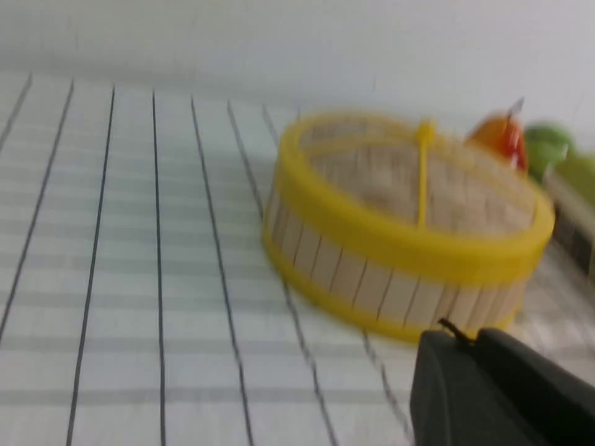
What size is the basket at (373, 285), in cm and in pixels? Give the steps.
Actual span ≈ 20.3 cm
Edges: (274, 173), (526, 282)
Span in pixels = sqrt((526 - 274)^2 + (282 - 173)^2) = 275 px
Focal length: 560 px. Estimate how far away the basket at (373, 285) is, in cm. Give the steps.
Depth = focal length * actual span / span in pixels = 560 * 20.3 / 275 = 41.3 cm
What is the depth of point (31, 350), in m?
0.335
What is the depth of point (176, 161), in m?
0.580
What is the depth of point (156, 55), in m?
0.736
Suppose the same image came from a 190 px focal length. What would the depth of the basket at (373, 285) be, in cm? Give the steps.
Depth = focal length * actual span / span in pixels = 190 * 20.3 / 275 = 14.0 cm
